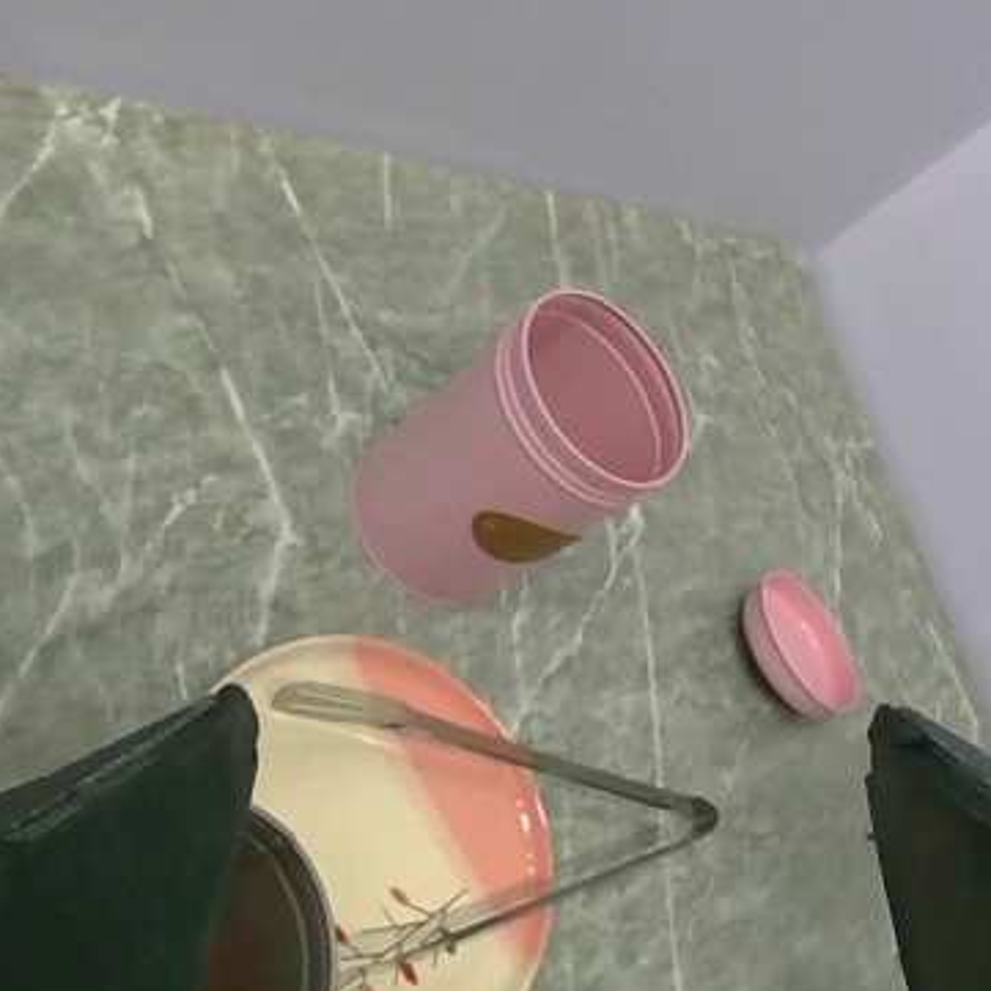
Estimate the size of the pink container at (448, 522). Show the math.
True size ≈ 18.3 cm
Edge pixels: (391, 578), (651, 346)
Size in pixels = sqrt((651 - 391)^2 + (578 - 346)^2) = 348 px
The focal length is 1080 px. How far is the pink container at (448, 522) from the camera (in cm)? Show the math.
Distance = focal length * true size / size in pixels = 1080 * 18.3 / 348 = 56.8 cm
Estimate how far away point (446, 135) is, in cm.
71.9
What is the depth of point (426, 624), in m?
0.59
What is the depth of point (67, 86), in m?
0.56
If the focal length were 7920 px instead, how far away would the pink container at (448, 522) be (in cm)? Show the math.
Distance = focal length * true size / size in pixels = 7920 * 18.3 / 348 = 416.5 cm
